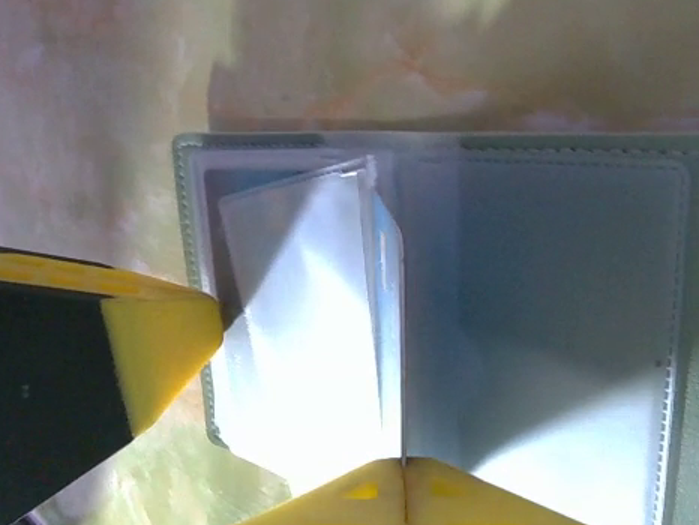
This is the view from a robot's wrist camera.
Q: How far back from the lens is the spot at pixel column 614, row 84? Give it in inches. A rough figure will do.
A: 4 inches
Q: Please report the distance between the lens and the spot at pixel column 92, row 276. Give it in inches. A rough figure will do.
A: 6 inches
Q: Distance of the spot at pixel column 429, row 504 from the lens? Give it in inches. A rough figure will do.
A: 3 inches
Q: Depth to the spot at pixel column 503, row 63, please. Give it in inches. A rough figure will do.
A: 4 inches
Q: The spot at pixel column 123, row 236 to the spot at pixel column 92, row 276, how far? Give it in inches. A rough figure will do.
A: 3 inches
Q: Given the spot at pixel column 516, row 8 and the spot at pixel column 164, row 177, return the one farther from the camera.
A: The spot at pixel column 164, row 177
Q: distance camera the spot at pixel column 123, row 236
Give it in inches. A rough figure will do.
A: 9 inches
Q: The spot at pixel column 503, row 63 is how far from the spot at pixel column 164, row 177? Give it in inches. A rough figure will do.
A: 5 inches
